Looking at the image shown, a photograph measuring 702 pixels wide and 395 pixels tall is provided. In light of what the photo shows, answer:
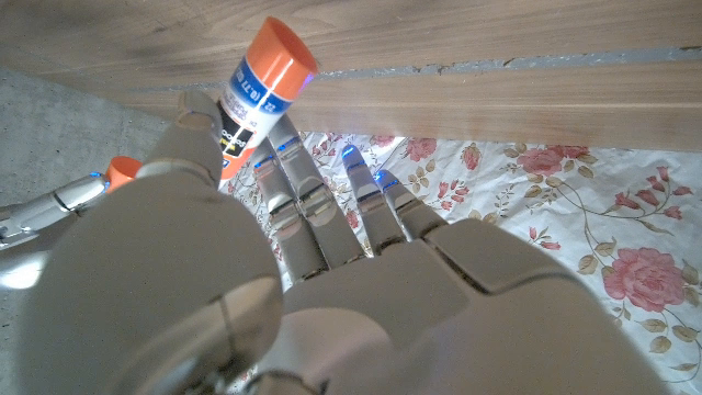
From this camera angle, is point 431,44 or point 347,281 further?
point 431,44

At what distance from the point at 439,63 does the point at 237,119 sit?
21.7 cm

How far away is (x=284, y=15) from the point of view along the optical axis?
217mm

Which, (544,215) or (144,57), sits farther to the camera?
(544,215)

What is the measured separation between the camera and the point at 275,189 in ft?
0.420

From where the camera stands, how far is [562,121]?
1.057 ft

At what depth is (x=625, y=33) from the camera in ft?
0.568

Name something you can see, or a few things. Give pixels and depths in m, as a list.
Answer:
- glue stick (258, 93): 0.103 m

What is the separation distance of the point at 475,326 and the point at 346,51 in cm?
26.4

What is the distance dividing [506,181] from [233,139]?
0.465 m

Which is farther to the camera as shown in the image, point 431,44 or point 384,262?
point 431,44

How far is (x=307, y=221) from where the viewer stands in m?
0.118

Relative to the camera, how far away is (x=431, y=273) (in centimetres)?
6.6

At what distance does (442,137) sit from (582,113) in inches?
8.44

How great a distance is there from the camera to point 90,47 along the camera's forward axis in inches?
14.07

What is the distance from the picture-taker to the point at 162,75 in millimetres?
416

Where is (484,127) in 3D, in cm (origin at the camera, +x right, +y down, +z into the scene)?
(22.3, -11.1, 39.5)

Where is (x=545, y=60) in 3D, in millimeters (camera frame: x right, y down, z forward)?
(175, -114, 214)
